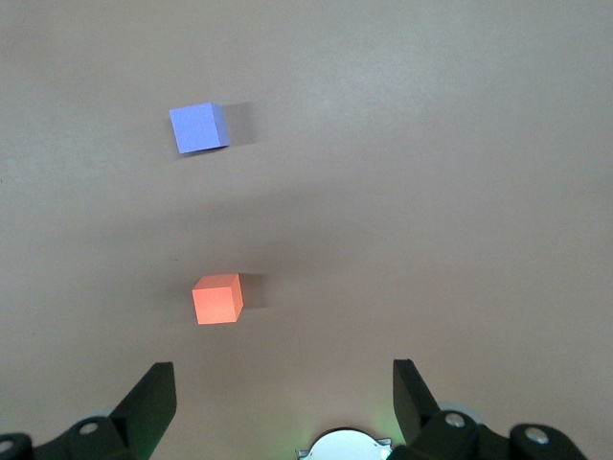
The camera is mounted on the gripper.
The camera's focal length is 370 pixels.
Suppose someone pokes the blue block located at (198,125) so it slides left in the picture; does it go away from the centre or toward the centre of the frame?
=> Away from the centre.
Should the camera pan left to bring the blue block located at (198,125) to the centre of the shot?
=> Yes.
Picture a shutter sliding down over the image from the top. Which gets covered first: the orange block located at (217,296) or the blue block located at (198,125)?
=> The blue block.
